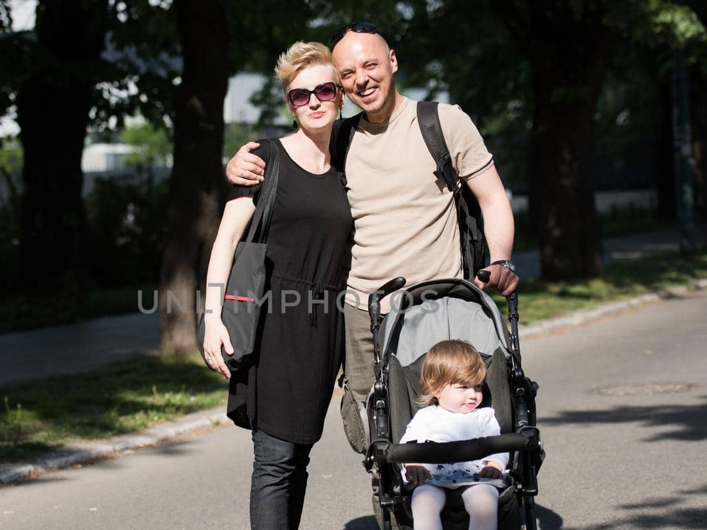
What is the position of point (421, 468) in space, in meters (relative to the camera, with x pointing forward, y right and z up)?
(4.46, 0.24, -0.72)

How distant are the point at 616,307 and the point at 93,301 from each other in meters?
7.90

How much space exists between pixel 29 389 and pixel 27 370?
1.61 meters

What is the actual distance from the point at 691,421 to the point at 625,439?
72cm

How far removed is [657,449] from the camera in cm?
821

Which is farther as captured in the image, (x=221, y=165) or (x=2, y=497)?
(x=221, y=165)

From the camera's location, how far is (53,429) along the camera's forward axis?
9.37 m

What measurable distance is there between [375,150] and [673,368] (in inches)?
288

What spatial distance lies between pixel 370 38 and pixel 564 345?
9.42 metres

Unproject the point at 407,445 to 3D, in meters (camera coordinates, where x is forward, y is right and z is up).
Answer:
(4.37, 0.19, -0.63)

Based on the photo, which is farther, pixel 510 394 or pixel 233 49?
pixel 233 49

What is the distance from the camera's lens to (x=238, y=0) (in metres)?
15.7

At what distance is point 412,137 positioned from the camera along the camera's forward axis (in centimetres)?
512

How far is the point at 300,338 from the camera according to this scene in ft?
16.6

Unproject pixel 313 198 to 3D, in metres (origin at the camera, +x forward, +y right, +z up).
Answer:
(5.02, -0.16, 0.26)

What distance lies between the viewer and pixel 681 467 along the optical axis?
301 inches

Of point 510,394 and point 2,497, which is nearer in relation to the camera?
point 510,394

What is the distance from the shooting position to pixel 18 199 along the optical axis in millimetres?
21741

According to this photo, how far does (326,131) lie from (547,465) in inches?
142

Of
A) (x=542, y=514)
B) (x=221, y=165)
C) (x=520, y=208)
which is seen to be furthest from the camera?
(x=520, y=208)

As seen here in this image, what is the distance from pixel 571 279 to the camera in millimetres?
19583

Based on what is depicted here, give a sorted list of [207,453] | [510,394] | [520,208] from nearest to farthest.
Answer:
[510,394] → [207,453] → [520,208]

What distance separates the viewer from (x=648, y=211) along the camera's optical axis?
1861 inches
